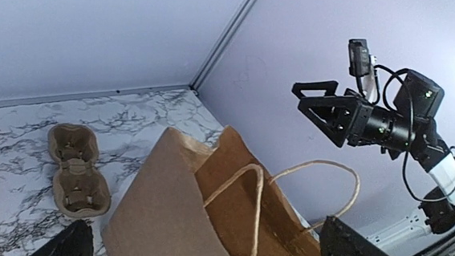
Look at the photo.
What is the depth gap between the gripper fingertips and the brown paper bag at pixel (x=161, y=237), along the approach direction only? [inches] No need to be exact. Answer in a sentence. The fingertips would draw even with the brown paper bag at pixel (x=161, y=237) after a forward move of 5 in.
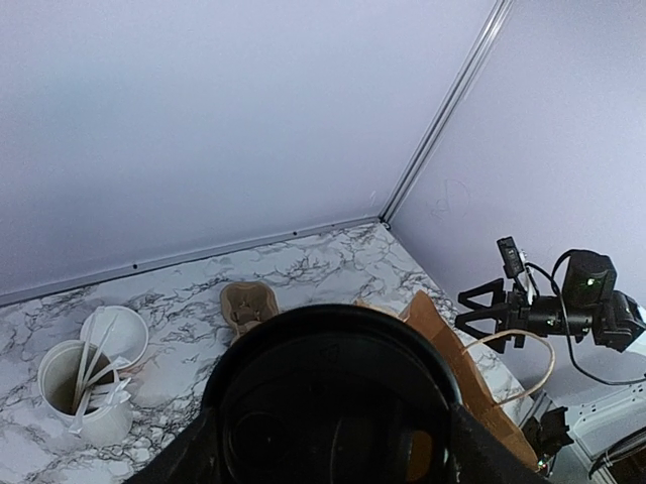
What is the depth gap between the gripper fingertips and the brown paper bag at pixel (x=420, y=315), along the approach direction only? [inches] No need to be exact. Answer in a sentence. The fingertips would draw even with the brown paper bag at pixel (x=420, y=315) after a forward move of 10 in.
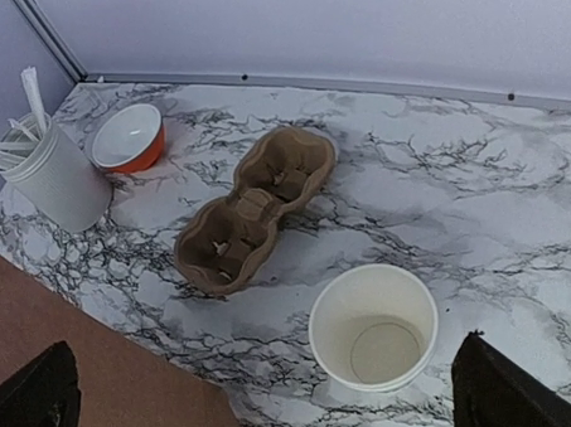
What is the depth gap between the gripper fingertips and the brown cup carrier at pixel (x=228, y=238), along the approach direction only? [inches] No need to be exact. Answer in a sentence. The fingertips would draw even with the brown cup carrier at pixel (x=228, y=238) after a forward move of 13 in.
